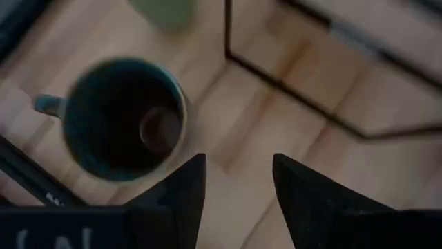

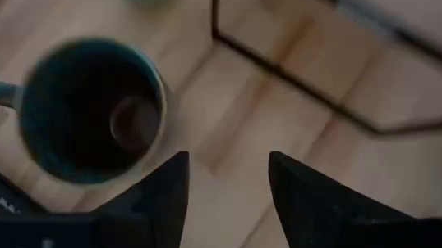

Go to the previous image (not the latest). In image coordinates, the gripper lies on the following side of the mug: right.
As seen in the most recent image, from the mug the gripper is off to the right.
